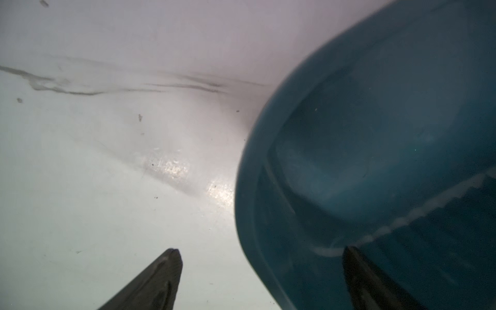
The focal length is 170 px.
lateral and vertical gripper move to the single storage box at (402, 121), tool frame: 10 centimetres right / 5 centimetres up
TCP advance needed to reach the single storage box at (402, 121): 5 centimetres
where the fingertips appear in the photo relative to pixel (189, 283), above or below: above
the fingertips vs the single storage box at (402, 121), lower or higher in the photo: lower
